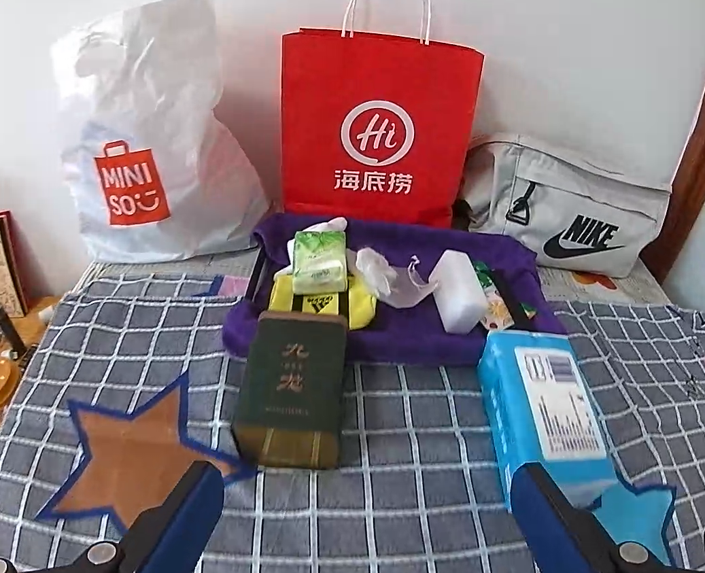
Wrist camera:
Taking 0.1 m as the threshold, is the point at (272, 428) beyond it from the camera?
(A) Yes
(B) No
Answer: A
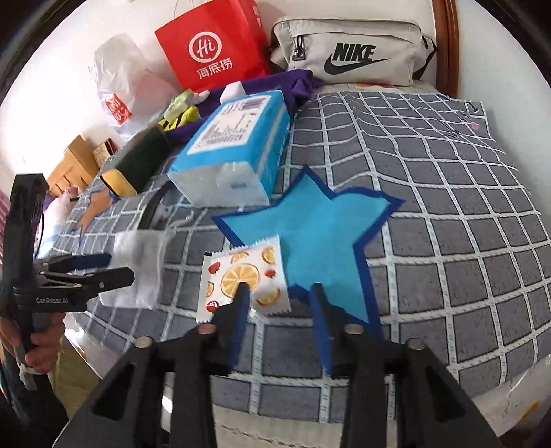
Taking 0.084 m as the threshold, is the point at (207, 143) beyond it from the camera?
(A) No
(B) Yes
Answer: B
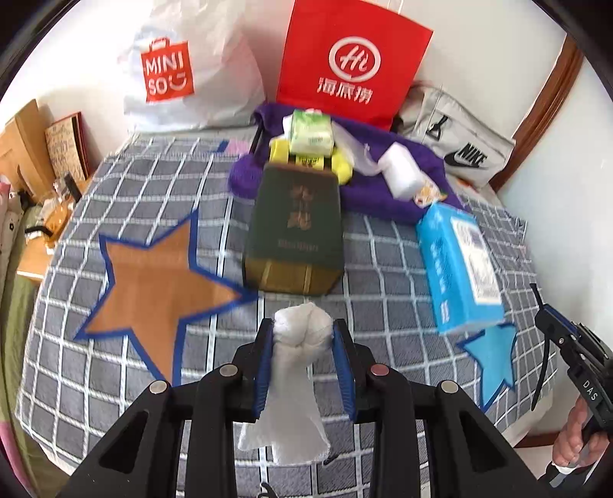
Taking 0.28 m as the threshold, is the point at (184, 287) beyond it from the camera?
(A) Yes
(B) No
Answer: B
